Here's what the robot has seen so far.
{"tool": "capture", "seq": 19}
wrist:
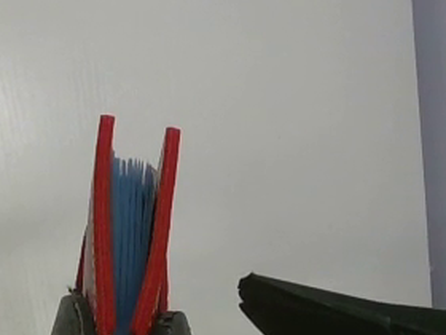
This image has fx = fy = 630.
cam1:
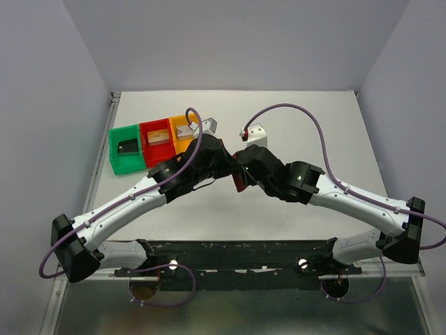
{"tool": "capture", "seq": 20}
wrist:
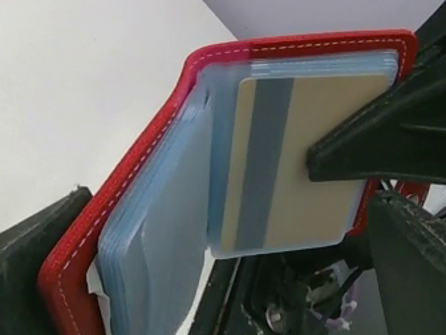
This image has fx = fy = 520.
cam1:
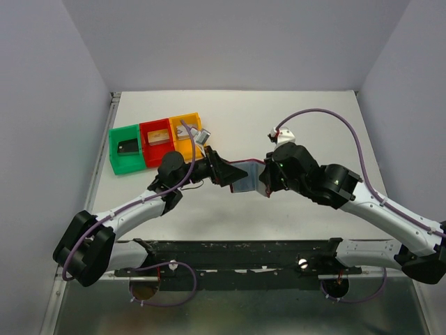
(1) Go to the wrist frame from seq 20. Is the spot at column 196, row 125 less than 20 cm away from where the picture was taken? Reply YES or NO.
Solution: YES
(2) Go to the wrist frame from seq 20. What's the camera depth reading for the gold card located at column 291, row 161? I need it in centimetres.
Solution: It's 19.2 cm away.
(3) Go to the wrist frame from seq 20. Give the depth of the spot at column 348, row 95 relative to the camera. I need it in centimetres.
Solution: Somewhere near 17.9 cm.
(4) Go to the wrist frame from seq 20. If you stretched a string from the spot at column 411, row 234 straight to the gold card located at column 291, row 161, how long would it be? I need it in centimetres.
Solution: Looks like 8.9 cm.
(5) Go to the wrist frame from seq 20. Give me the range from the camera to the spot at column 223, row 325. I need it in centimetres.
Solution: Maybe 46.3 cm.
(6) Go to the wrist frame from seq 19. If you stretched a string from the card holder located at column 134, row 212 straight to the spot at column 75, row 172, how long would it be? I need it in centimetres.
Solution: Approximately 27.7 cm.
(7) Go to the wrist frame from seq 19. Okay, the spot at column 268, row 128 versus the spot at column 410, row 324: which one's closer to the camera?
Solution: The spot at column 410, row 324.
